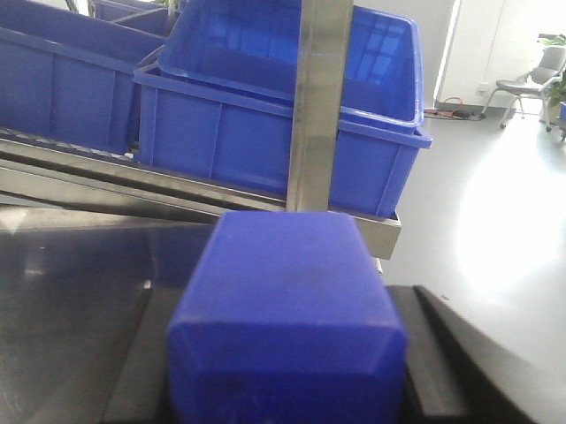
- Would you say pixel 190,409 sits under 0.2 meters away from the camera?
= yes
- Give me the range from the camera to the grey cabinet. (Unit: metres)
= grey cabinet not visible
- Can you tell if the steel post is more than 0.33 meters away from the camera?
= yes
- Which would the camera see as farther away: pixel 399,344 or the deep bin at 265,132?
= deep bin at 265,132
